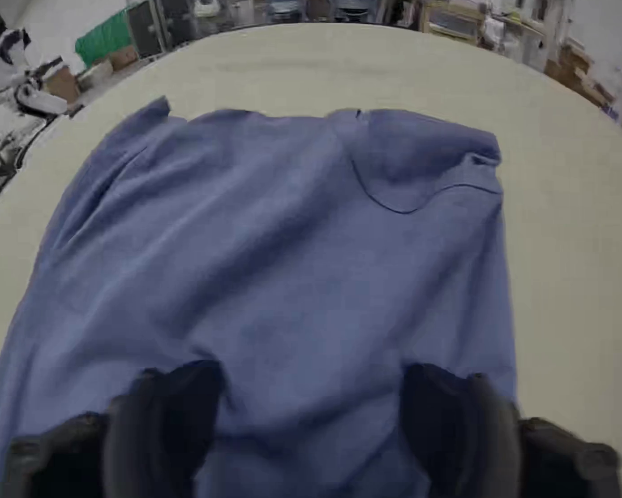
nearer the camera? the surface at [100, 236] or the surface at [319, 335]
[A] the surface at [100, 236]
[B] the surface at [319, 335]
B
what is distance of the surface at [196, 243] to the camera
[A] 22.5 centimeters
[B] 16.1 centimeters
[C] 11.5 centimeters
B
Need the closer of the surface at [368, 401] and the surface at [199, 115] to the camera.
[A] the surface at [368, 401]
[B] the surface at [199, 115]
A
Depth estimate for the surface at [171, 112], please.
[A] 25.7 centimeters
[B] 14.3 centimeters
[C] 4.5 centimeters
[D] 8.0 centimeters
A
